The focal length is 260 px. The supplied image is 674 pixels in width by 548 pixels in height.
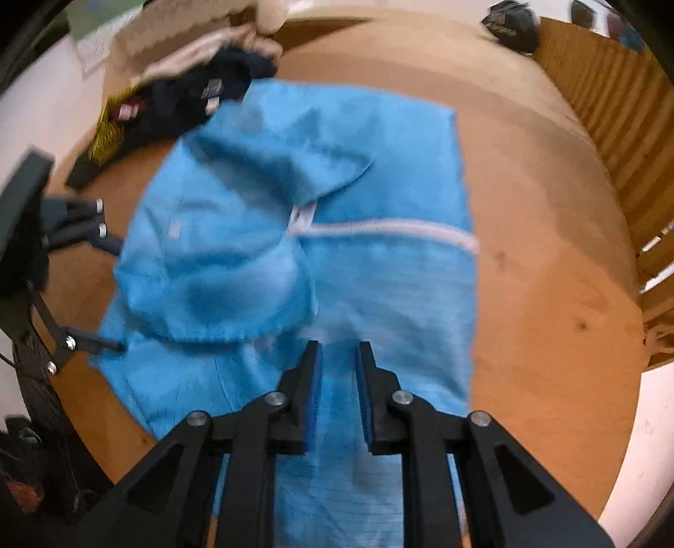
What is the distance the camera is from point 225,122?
0.194 m

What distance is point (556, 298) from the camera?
153 millimetres

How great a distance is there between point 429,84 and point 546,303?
0.345m

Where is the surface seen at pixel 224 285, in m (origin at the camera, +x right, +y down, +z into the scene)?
(-0.064, 0.003, 0.138)

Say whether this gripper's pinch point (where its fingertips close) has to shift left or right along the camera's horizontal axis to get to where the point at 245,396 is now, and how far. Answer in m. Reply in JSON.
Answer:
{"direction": "left", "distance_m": 0.049}

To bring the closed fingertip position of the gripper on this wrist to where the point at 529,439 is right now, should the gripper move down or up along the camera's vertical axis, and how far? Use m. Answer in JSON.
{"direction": "down", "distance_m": 0.072}

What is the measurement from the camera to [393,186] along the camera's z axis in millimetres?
163

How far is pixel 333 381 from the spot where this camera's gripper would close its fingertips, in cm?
1.6

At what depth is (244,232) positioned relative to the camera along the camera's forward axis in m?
0.160

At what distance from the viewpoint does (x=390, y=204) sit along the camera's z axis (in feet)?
0.516

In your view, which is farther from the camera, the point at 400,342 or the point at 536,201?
the point at 536,201

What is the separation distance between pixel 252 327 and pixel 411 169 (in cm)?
14.8

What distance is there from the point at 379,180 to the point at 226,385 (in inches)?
6.27

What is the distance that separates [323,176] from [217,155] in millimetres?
104

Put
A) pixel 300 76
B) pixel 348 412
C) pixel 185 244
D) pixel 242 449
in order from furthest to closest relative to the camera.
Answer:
pixel 300 76
pixel 185 244
pixel 348 412
pixel 242 449

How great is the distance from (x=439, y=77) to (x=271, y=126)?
326mm

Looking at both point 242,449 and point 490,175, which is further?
point 490,175

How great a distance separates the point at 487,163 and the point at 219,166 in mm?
255

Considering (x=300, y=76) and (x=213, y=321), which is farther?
(x=300, y=76)

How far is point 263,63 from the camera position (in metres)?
0.264

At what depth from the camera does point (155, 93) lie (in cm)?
24.4

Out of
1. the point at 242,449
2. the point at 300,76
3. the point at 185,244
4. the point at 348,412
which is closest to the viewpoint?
the point at 242,449

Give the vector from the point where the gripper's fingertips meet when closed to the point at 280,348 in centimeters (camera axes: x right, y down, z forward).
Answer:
(-3.1, 0.0, 0.3)

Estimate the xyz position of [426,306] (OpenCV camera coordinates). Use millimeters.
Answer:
(46, 13, 126)

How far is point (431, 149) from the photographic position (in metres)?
0.178

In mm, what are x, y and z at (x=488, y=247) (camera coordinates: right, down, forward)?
(117, -25, 175)

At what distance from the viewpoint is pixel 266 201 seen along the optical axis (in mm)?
172
